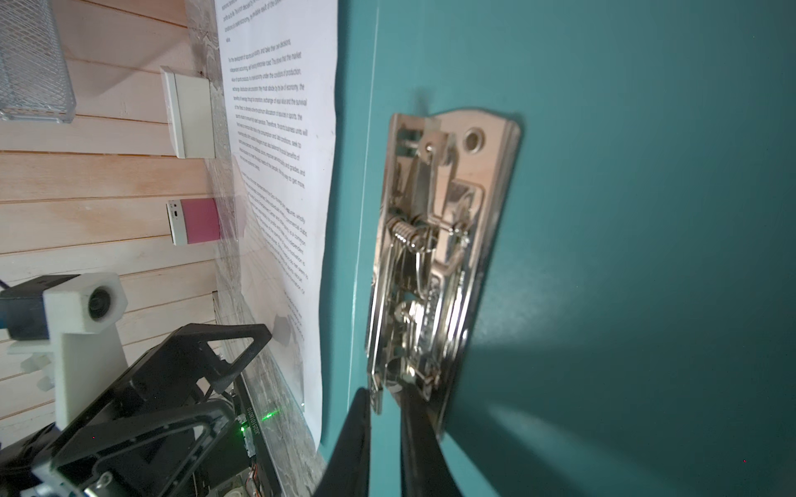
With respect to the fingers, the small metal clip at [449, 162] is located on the right.
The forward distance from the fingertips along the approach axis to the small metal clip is 12 millimeters.
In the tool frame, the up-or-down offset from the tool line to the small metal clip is 73 millimeters up.
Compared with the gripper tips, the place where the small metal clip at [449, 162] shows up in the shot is higher.
